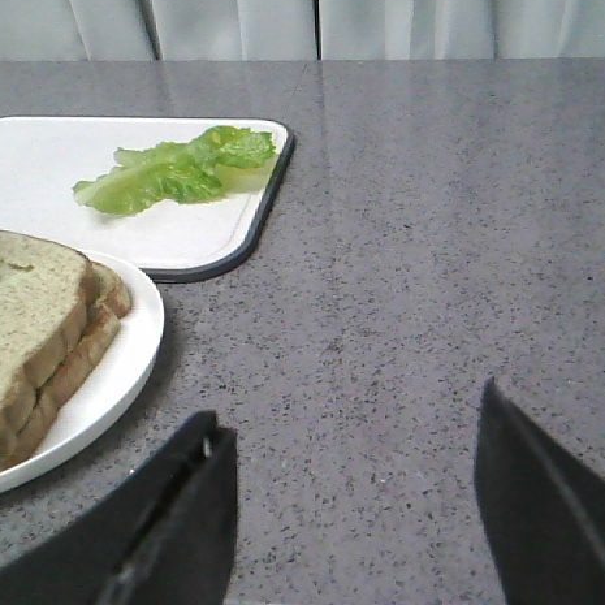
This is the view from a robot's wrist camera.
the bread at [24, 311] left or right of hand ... left
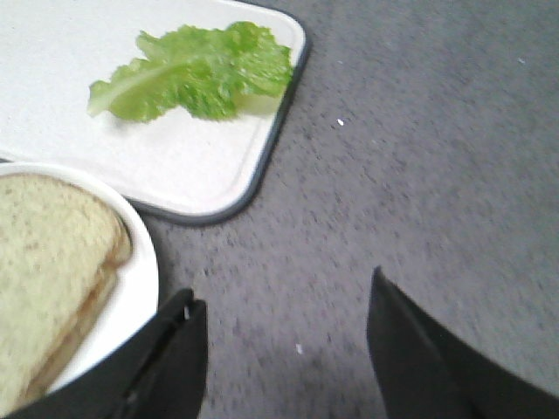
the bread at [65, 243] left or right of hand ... left
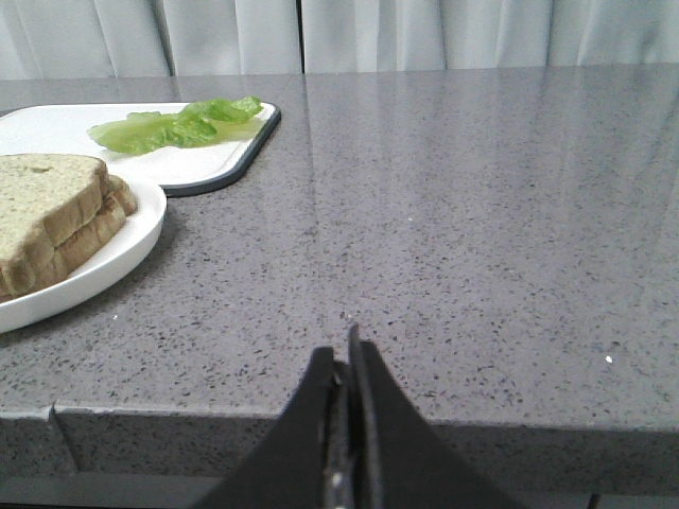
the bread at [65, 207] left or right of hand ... left
